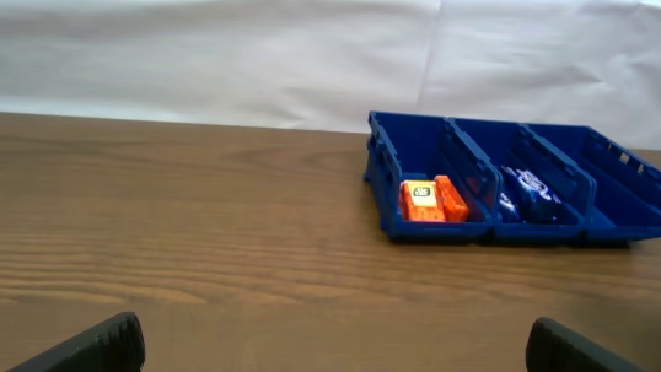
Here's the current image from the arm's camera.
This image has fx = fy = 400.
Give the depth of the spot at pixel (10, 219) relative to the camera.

36.6 cm

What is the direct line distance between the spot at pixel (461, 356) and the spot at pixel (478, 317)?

4.7 cm

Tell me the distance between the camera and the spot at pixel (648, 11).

56.8 cm

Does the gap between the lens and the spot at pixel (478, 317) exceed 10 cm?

Yes

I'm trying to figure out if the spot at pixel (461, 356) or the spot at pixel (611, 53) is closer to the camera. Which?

The spot at pixel (461, 356)

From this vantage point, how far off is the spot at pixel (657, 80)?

62.3 cm

